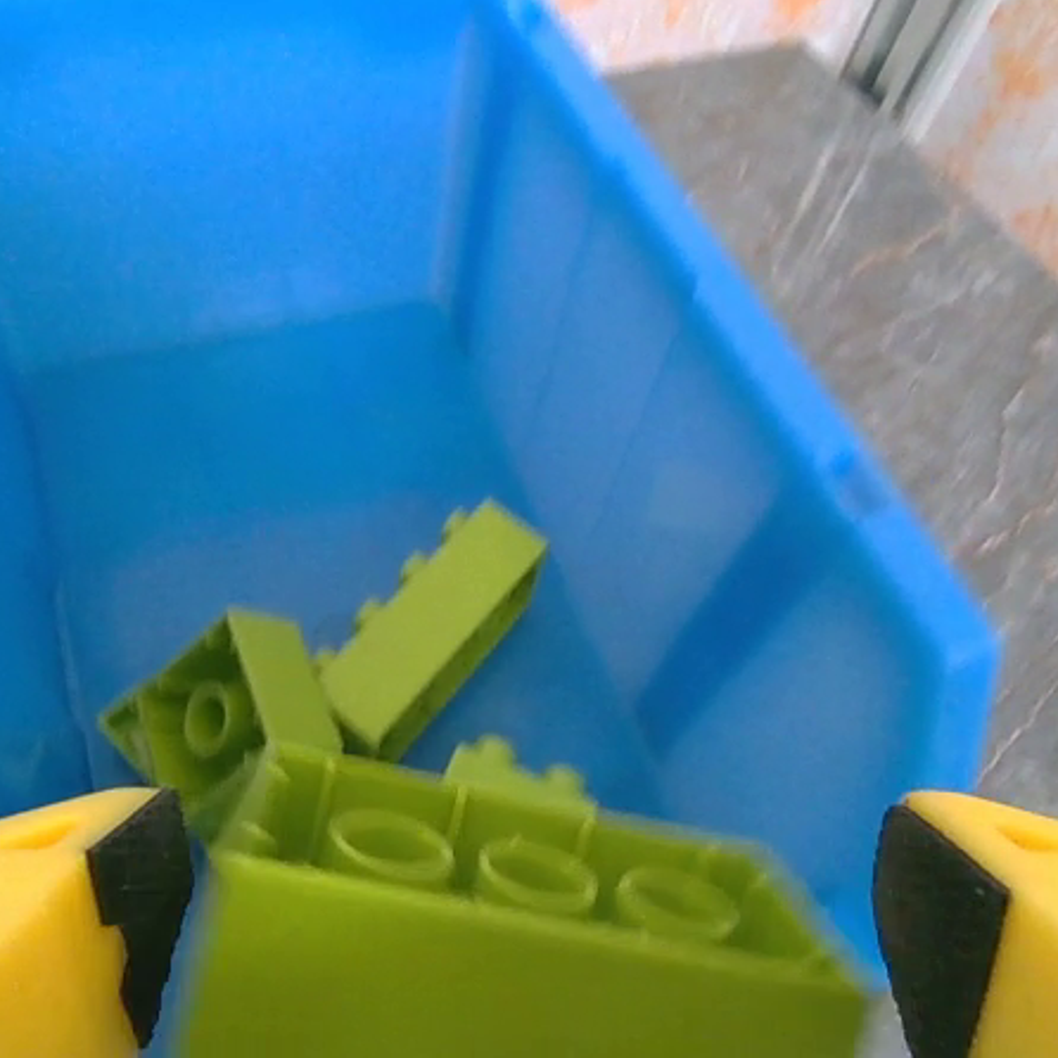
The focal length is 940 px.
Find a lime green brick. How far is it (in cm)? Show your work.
Position in the image: (418, 644)
Opposite edges: (342, 725), (521, 522)
Size in the image = √((521 − 342)² + (725 − 522)²) = 271 px
Actual size ≈ 6.4 cm
Depth = focal length × actual size / size in the image = 940 × 6.4 / 271 = 22.2 cm
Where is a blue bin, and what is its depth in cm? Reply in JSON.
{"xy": [202, 273], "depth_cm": 26.3}
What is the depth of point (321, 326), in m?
0.292
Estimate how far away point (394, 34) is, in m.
0.229
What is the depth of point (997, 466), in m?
0.310
